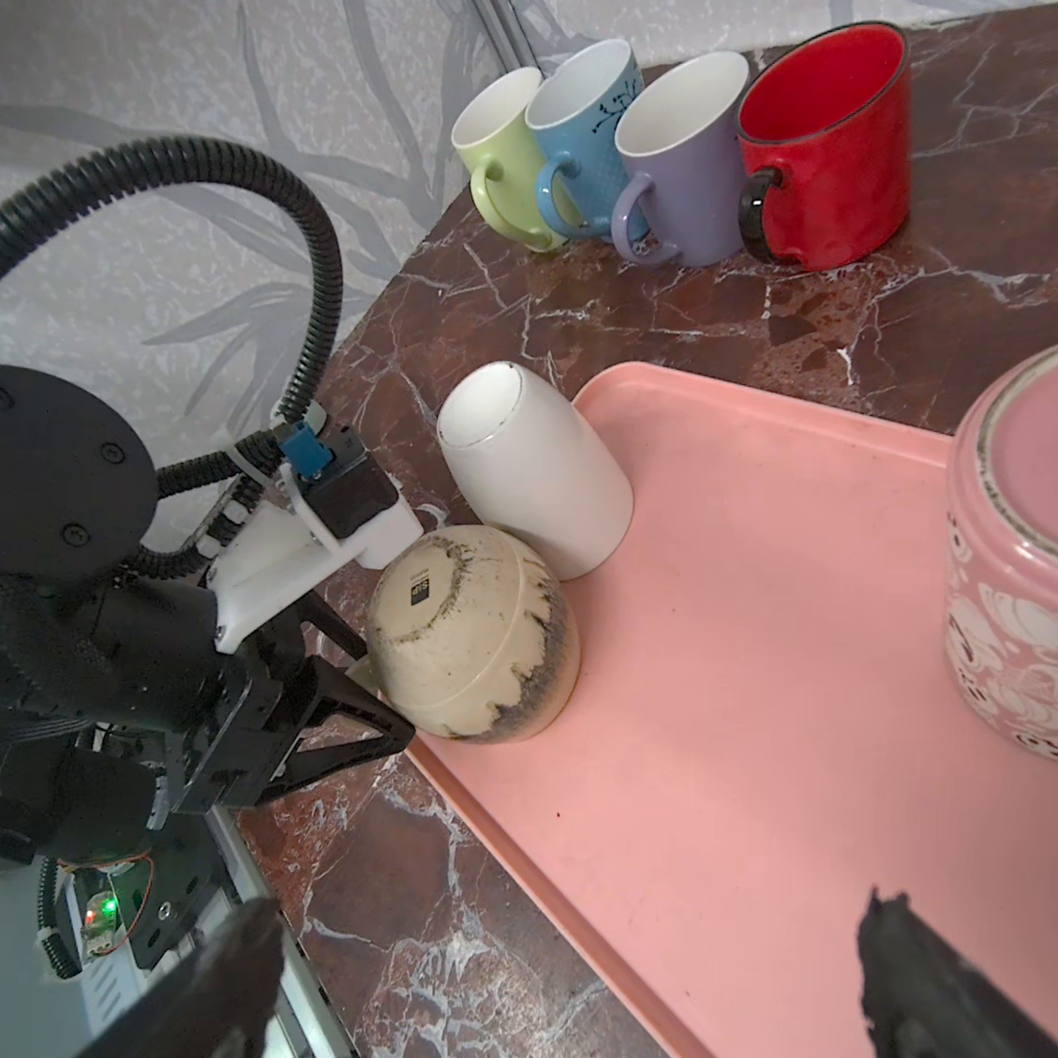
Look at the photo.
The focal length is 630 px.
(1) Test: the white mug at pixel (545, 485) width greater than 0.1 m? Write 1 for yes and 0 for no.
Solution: 0
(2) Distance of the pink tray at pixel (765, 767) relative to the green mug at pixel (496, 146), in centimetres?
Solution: 44.6 cm
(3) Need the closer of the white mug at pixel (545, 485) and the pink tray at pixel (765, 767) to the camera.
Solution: The pink tray
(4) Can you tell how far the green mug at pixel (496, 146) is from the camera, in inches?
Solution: 18.6 in
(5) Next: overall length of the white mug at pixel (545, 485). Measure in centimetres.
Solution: 11.8 cm
